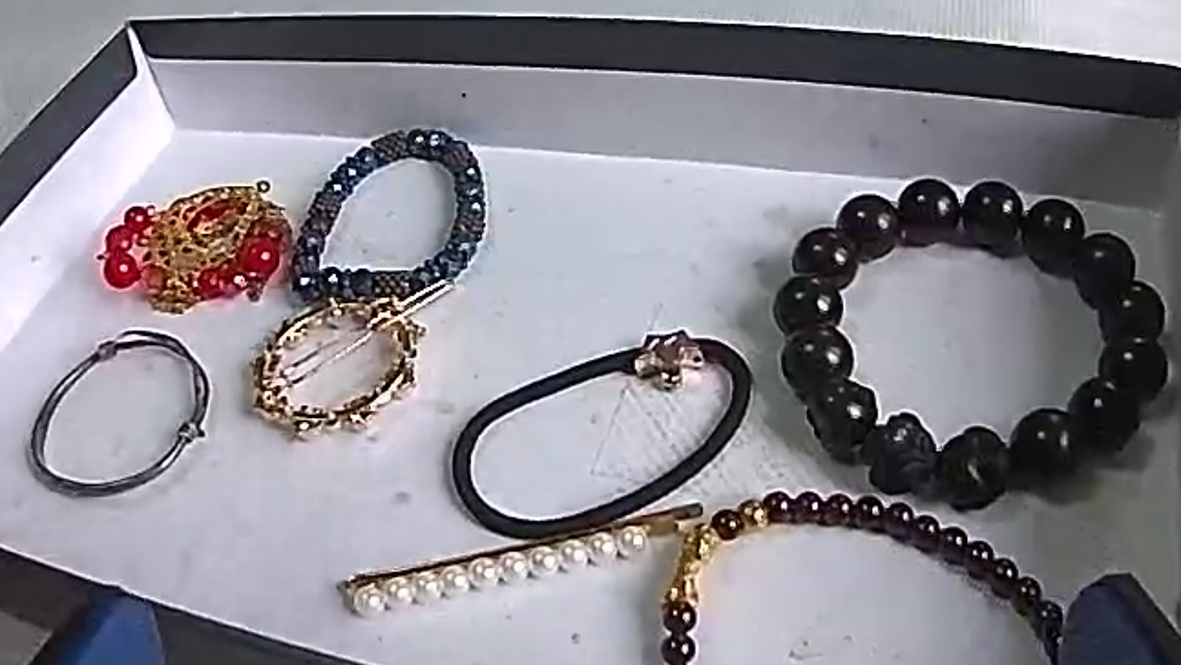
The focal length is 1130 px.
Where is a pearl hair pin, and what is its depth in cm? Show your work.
Pixel: (406, 587)
Edge pixels: (346, 600), (688, 525)
Size in the image = √((688 − 346)² + (600 − 525)²) = 350 px
True size ≈ 6.6 cm
Depth = focal length × true size / size in the image = 1130 × 6.6 / 350 = 21.3 cm
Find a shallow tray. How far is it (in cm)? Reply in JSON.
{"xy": [659, 167], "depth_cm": 28.5}
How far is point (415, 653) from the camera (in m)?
0.197
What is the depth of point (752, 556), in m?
0.201
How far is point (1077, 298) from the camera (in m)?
0.233
